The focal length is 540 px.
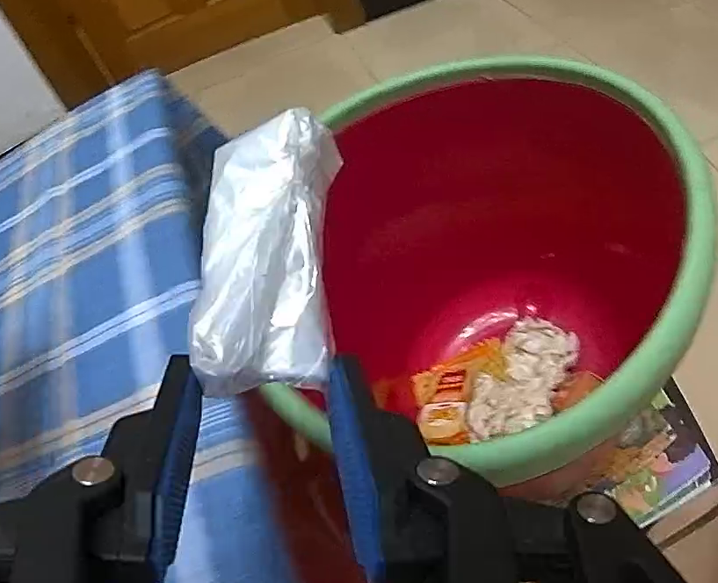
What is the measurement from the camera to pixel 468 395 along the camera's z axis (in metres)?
0.405

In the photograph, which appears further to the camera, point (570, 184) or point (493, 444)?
point (570, 184)

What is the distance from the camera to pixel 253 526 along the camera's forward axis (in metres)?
0.165

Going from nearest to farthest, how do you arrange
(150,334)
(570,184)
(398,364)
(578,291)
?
(150,334) → (570,184) → (578,291) → (398,364)

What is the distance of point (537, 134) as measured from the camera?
0.321m

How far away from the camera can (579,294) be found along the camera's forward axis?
0.421m

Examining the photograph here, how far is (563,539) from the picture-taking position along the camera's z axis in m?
0.075

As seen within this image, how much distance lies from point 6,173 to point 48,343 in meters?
0.236

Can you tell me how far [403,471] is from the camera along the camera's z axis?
0.282 ft

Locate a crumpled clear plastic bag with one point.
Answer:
[260,257]

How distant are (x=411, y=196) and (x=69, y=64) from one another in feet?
4.999

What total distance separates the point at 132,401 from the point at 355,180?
205mm

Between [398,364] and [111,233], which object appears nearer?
[111,233]

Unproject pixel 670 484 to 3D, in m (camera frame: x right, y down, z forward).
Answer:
(0.258, 0.159, 0.367)

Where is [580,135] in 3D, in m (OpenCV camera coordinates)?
(0.136, -0.088, 0.296)

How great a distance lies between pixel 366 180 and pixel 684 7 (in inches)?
57.97

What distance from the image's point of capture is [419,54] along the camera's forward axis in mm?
1352

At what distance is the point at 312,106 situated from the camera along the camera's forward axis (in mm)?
1330
